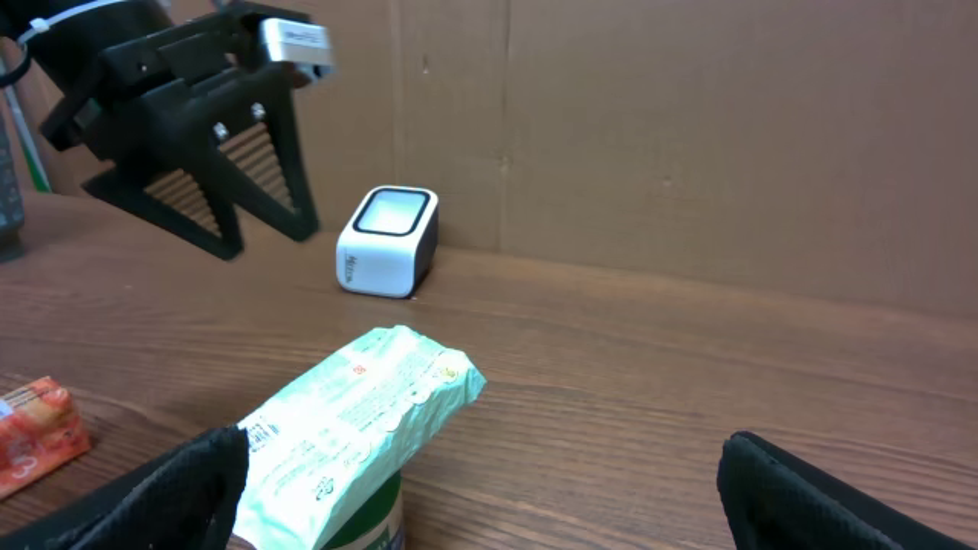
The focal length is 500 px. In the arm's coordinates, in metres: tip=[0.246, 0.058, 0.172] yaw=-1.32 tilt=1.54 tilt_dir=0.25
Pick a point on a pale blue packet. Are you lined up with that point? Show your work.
Pale blue packet: pixel (344, 425)
Spot straight below the gripper: below the image
Error right in the image ≈ -0.056 m
Error up in the image ≈ 0.084 m
Image right, in the arm's axes = (cos(yaw), sin(yaw)) = (cos(-1.32), sin(-1.32)) = (0.248, -0.969)
Image up, in the arm's axes = (-sin(yaw), cos(yaw)) = (0.969, 0.248)
Move = error right × image right + error up × image up = -0.056 × (0.248, -0.969) + 0.084 × (0.969, 0.248) = (0.068, 0.075) m
Target = tip + move = (0.246, 0.058) + (0.068, 0.075) = (0.314, 0.133) m
Length of the move = √(0.068² + 0.075²) = 0.101 m
Lined up (within 0.02 m)? 0.101 ≥ 0.02, so no
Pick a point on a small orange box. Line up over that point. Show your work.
Small orange box: pixel (42, 430)
Spot straight below the gripper: below the image
Error right in the image ≈ -0.270 m
Error up in the image ≈ 0.156 m
Image right, in the arm's axes = (cos(yaw), sin(yaw)) = (cos(-1.32), sin(-1.32)) = (0.248, -0.969)
Image up, in the arm's axes = (-sin(yaw), cos(yaw)) = (0.969, 0.248)
Move = error right × image right + error up × image up = -0.270 × (0.248, -0.969) + 0.156 × (0.969, 0.248) = (0.084, 0.300) m
Target = tip + move = (0.246, 0.058) + (0.084, 0.300) = (0.330, 0.358) m
Length of the move = √(0.084² + 0.300²) = 0.312 m
Lined up before the move (within 0.02 m)? 0.312 ≥ 0.02, so no
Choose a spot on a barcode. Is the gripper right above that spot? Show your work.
Barcode: pixel (263, 433)
Spot straight below the gripper: below the image
Error right in the image ≈ -0.087 m
Error up in the image ≈ 0.078 m
Image right, in the arm's axes = (cos(yaw), sin(yaw)) = (cos(-1.32), sin(-1.32)) = (0.248, -0.969)
Image up, in the arm's axes = (-sin(yaw), cos(yaw)) = (0.969, 0.248)
Move = error right × image right + error up × image up = -0.087 × (0.248, -0.969) + 0.078 × (0.969, 0.248) = (0.054, 0.104) m
Target = tip + move = (0.246, 0.058) + (0.054, 0.104) = (0.300, 0.162) m
Length of the move = √(0.054² + 0.104²) = 0.117 m
Lined up (within 0.02 m)? 0.117 ≥ 0.02, so no
